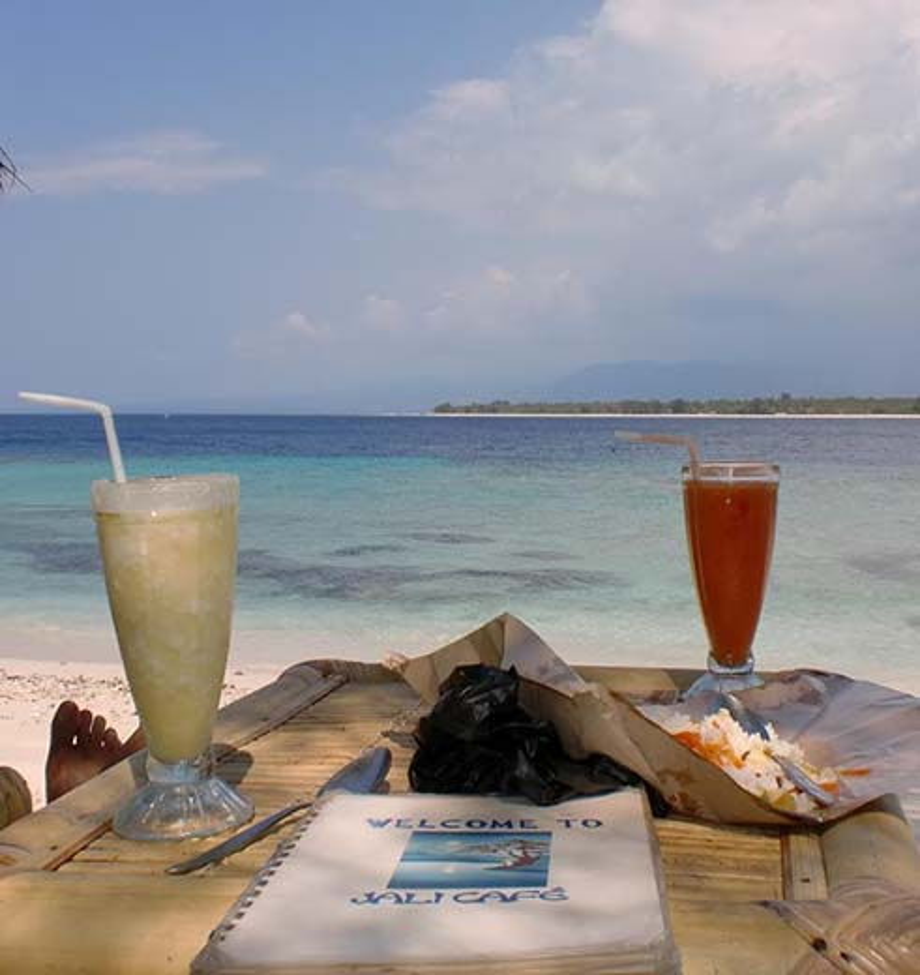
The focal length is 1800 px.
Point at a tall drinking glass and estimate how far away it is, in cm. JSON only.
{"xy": [175, 640], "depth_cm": 109.8}
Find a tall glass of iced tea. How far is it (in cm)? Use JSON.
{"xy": [729, 561], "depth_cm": 138.7}
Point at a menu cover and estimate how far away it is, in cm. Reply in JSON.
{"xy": [454, 891], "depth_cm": 91.1}
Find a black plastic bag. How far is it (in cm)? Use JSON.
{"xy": [503, 747], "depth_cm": 108.8}
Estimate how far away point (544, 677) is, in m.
1.113
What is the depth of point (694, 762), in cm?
106.9
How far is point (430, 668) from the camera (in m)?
1.253
